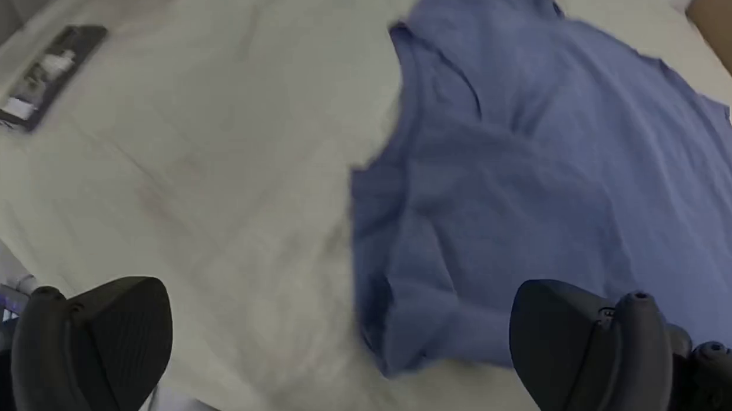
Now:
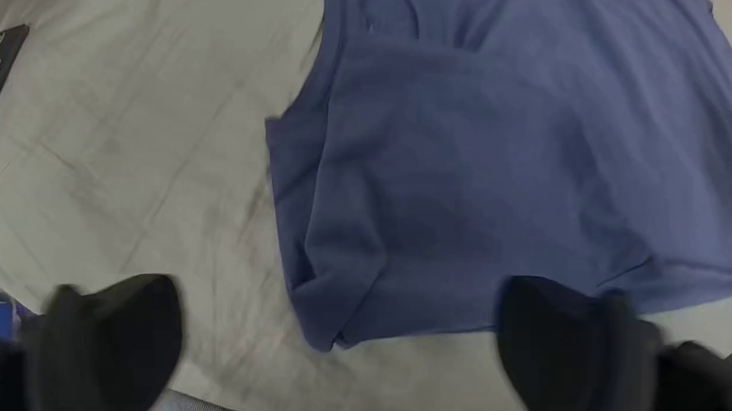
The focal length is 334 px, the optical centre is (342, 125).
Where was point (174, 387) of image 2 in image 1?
[210, 403]
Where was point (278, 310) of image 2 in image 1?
[343, 340]
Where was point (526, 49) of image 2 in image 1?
[568, 139]
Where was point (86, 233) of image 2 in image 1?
[149, 236]
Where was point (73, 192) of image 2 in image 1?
[140, 195]
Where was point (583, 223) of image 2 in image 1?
[609, 289]
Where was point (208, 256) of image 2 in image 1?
[281, 280]
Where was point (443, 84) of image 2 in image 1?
[503, 160]
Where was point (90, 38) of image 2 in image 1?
[176, 59]
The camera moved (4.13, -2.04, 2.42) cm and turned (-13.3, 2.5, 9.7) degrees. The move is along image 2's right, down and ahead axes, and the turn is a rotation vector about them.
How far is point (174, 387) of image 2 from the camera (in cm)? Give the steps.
Same point in image 1: (210, 403)
Lens distortion: too large to triangulate
Estimated depth ≈ 12.5 cm
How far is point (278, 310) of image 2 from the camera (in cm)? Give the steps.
Same point in image 1: (343, 340)
Lens distortion: too large to triangulate
Estimated depth ≈ 15.0 cm
